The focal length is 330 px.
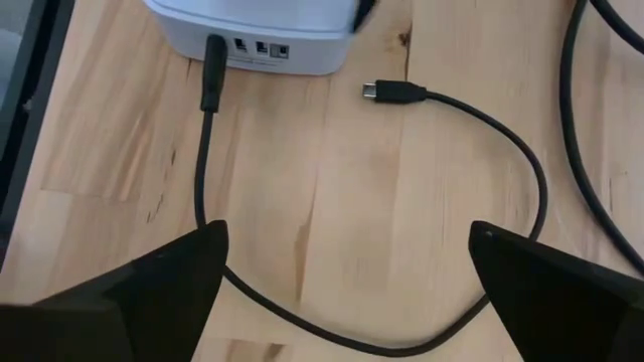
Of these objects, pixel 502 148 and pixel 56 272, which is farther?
pixel 502 148

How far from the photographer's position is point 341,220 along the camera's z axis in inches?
6.82

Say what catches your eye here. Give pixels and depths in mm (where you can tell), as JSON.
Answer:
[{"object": "small loose connector", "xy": [384, 93], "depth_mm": 182}, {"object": "black cable", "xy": [303, 322]}, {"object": "white charger block", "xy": [257, 31], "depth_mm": 143}]

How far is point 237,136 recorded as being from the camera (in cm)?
17.2

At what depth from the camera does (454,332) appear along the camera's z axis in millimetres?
171

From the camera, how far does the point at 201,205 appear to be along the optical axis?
6.45 inches

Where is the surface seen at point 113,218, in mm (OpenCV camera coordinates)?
(-101, 19, 159)

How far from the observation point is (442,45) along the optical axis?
194 millimetres

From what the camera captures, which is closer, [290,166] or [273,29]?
[273,29]

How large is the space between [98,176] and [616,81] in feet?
1.00

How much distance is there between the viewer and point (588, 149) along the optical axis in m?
0.20

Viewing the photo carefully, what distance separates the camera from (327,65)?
6.65 inches

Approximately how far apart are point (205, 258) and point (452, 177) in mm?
144

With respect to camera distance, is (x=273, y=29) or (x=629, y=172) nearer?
(x=273, y=29)

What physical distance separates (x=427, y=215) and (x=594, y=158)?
11.4 centimetres

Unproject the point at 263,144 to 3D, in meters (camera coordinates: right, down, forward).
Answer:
(-0.030, -0.019, 0.173)

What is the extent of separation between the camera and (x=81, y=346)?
48 millimetres

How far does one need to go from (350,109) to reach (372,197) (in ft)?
0.17
